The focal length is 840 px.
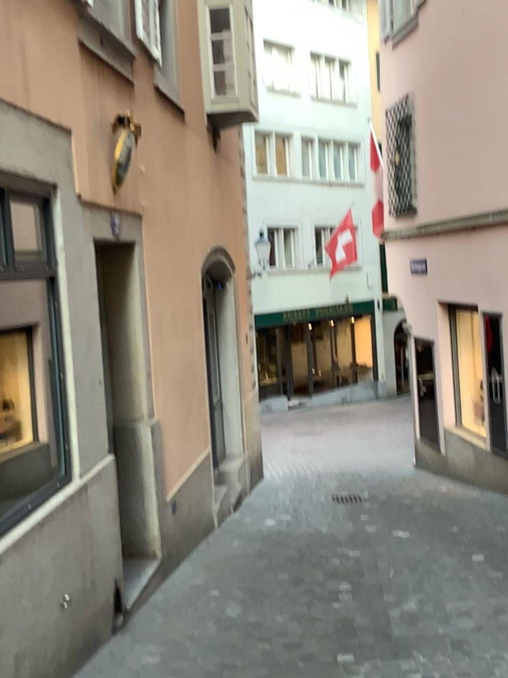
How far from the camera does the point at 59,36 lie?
471 centimetres

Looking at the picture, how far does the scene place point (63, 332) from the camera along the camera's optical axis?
4.75 meters

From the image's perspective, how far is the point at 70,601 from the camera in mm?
4507

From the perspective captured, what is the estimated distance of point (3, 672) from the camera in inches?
144

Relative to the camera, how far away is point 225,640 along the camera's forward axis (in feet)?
15.7

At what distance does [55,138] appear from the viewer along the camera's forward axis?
463cm

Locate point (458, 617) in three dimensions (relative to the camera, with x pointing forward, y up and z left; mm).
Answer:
(4965, -1630, -1200)

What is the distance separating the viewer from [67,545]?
14.7 feet

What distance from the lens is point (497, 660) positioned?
4.31m

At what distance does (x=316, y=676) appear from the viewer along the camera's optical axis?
4.26 meters

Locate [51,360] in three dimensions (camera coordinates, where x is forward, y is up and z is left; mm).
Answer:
(4641, -116, 1115)
